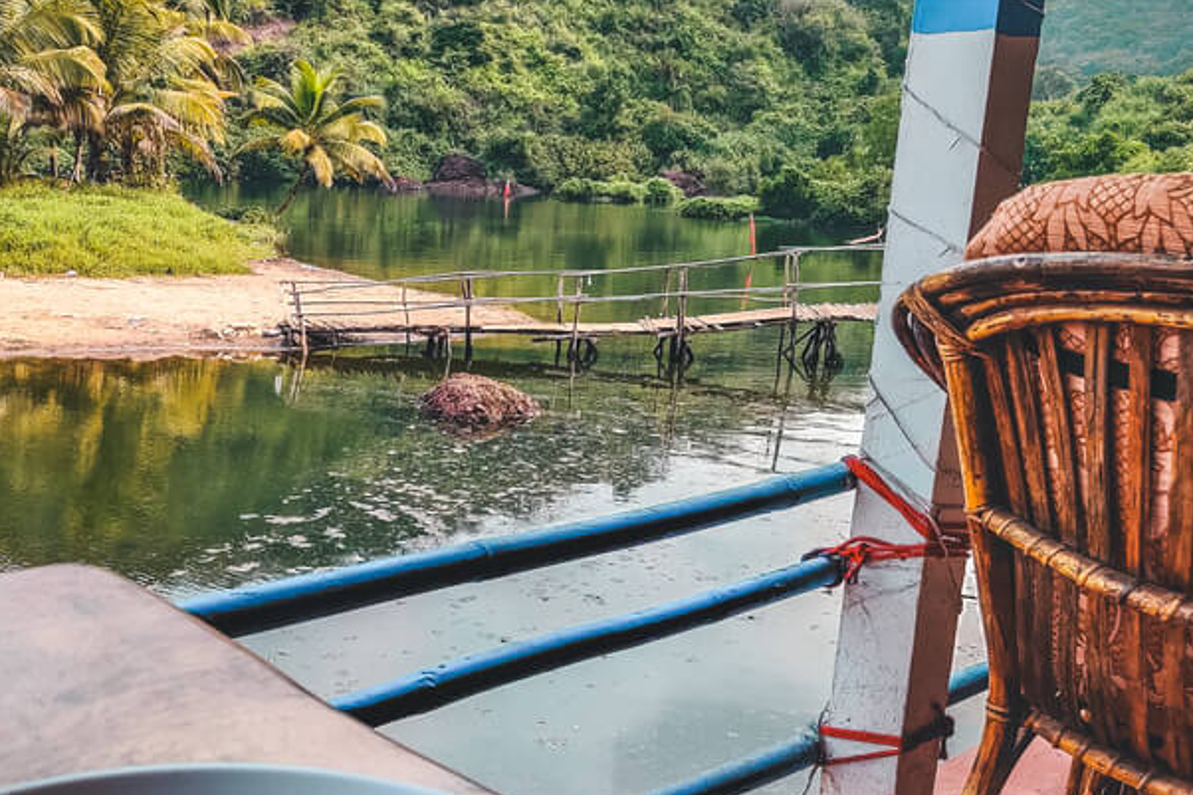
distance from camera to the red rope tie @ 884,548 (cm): 145
